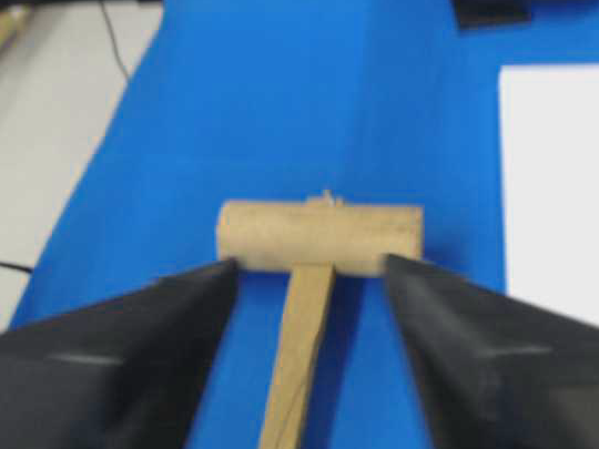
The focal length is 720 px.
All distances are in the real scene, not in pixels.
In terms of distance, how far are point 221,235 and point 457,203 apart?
14.8 centimetres

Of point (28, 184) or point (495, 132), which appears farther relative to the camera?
point (28, 184)

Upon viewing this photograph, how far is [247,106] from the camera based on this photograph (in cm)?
55.1

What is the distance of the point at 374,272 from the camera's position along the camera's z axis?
0.41 m

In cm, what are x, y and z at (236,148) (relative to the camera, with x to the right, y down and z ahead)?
(-4.5, -5.5, 52.0)

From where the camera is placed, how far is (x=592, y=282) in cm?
38.9

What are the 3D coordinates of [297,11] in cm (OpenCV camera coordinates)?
(-0.1, -18.5, 63.1)

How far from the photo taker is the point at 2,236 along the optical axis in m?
1.30

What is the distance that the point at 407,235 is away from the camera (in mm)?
393

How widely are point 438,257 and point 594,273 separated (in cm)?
8.6

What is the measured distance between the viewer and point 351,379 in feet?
1.24

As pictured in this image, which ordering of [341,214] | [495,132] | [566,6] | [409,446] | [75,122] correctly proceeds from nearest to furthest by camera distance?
[409,446] → [341,214] → [495,132] → [566,6] → [75,122]

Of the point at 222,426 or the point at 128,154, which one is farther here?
the point at 128,154

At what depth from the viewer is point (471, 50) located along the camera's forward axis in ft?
1.81

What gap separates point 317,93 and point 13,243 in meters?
0.91

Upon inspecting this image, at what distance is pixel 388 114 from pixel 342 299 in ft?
0.54

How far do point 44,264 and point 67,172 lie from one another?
956 millimetres

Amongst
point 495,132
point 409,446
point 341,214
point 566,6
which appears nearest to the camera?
point 409,446

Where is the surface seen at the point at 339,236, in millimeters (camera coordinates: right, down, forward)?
(23, 7, 405)

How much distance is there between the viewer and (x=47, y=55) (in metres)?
1.67

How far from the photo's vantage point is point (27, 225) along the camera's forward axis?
4.279 feet

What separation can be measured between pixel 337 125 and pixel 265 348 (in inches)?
7.45

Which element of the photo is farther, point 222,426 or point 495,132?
point 495,132
